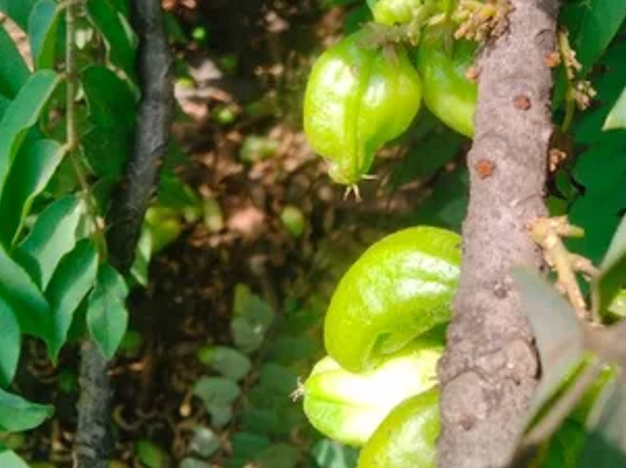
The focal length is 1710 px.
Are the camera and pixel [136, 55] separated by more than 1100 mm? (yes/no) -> No.
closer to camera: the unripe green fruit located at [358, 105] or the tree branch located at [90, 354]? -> The unripe green fruit.
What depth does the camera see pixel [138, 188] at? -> 76.4 cm.
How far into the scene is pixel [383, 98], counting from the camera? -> 57.4 cm.
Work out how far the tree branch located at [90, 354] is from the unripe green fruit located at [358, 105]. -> 28.5 cm.
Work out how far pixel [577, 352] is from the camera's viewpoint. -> 37.3 cm.
